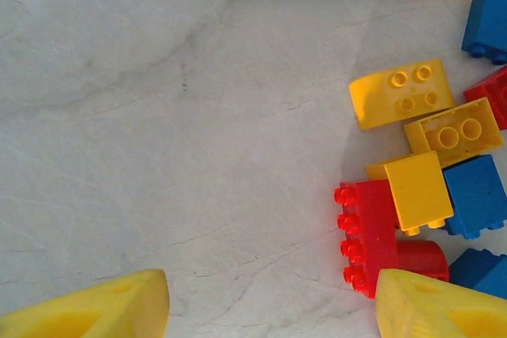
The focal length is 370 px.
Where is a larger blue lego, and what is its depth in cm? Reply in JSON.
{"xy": [482, 208], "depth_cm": 20.6}
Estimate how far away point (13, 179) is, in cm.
21.1
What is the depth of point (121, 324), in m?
0.066
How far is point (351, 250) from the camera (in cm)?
20.7
